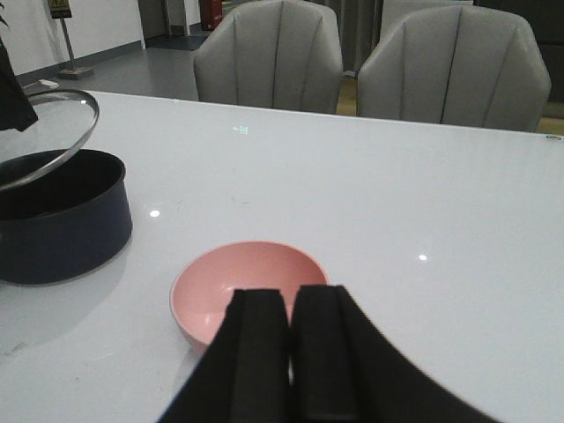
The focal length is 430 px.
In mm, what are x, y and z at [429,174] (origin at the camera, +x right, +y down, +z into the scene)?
(229, -40, 666)

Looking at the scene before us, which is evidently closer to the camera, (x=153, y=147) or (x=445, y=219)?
(x=445, y=219)

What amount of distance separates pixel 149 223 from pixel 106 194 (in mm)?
117

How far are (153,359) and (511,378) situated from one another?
0.295 m

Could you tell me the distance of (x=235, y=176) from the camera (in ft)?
2.193

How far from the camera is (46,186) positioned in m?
0.553

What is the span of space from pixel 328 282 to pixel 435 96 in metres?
1.006

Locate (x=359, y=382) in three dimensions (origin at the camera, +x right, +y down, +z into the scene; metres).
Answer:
(0.015, 0.033, 0.080)

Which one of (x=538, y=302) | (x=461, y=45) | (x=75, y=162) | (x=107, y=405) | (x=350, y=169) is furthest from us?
(x=461, y=45)

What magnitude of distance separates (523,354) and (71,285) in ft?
1.424

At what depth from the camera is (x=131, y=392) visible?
0.346m

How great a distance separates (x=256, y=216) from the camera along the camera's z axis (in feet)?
1.863

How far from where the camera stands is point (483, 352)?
1.233ft

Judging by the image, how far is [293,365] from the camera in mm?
92

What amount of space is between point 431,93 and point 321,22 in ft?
1.252

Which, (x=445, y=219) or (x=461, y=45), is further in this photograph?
(x=461, y=45)

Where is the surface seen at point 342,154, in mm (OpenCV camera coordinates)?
(107, -79, 734)

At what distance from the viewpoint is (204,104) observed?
3.194ft

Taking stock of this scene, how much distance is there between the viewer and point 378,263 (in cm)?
48.0

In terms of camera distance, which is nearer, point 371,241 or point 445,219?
point 371,241

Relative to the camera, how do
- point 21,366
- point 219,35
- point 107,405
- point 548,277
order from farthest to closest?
point 219,35
point 548,277
point 21,366
point 107,405

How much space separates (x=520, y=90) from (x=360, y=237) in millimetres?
799

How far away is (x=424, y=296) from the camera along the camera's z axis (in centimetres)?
43.5
